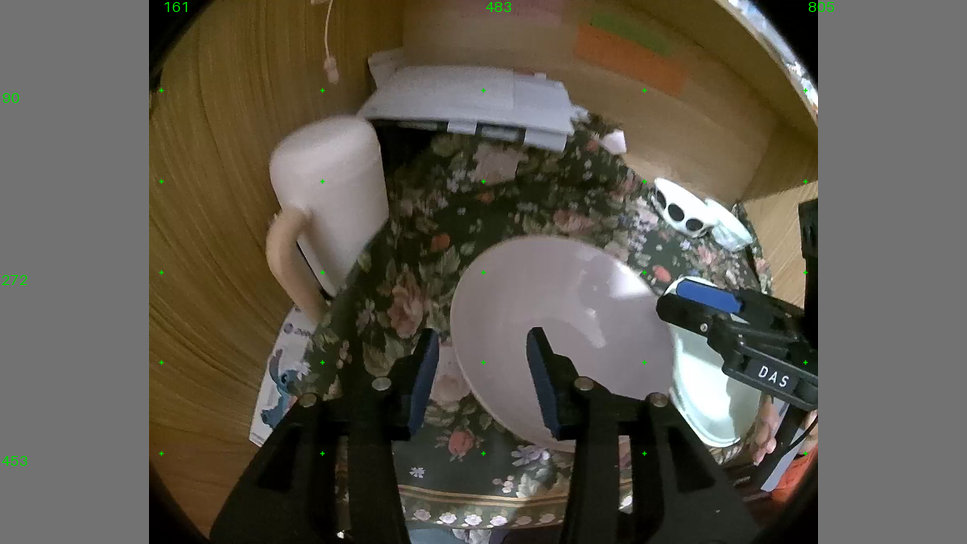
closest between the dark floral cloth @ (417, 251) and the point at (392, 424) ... The point at (392, 424)
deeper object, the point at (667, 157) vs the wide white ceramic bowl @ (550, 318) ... The point at (667, 157)
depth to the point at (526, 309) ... 0.19 metres
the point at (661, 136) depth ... 0.33 metres
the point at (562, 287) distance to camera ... 0.20 metres
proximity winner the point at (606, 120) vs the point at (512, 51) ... The point at (512, 51)
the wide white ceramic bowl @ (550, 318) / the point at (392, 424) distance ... 0.15 metres
